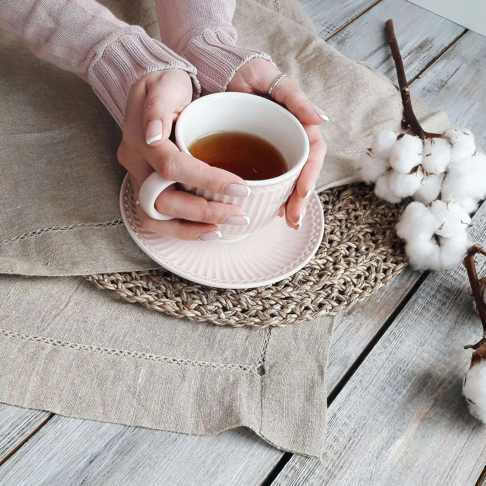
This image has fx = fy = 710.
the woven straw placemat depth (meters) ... 0.568
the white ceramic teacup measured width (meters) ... 0.104
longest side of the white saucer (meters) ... 0.140
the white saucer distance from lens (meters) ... 0.556
